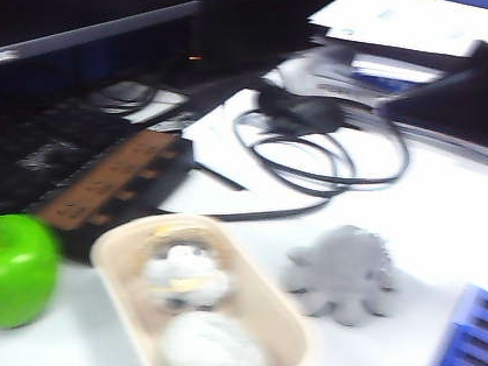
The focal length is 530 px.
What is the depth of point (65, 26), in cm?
56.6
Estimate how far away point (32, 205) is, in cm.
48.7
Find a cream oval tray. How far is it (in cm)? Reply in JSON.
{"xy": [291, 319], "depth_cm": 35.9}
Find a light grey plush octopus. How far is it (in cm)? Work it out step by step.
Location: (340, 272)
Endpoints: (324, 235), (355, 325)
Apparent size = √((355 − 324)² + (325 − 235)²) = 95 px
Physical size ≈ 7.4 cm
Distance = focal length × physical size / apparent size = 530 × 7.4 / 95 = 41.3 cm
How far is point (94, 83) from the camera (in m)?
0.797
